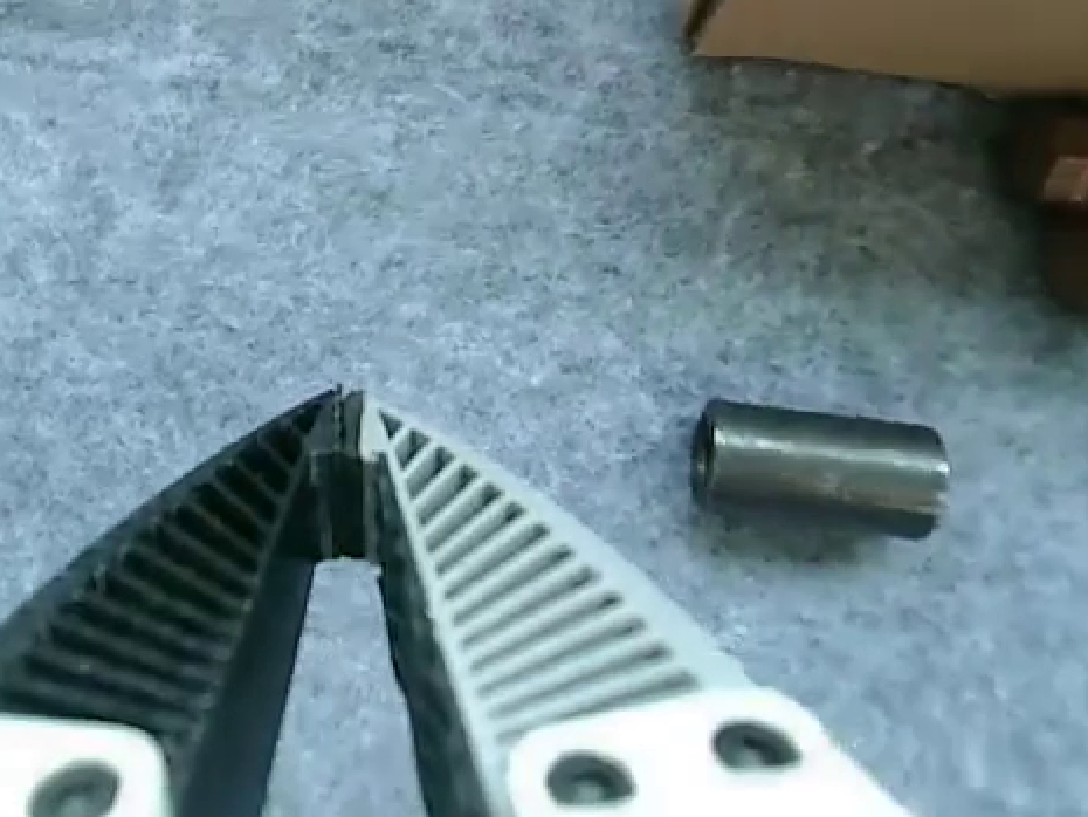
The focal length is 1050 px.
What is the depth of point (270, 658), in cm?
10.1
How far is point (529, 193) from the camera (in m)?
0.179
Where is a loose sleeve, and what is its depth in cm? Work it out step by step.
Location: (820, 467)
Edge pixels: (811, 520), (829, 413)
Apparent size = √((829 − 811)² + (520 − 413)²) = 109 px
Real size ≈ 1.6 cm
Depth = focal length × real size ÷ apparent size = 1050 × 1.6 ÷ 109 = 15.4 cm
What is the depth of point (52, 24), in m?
0.192
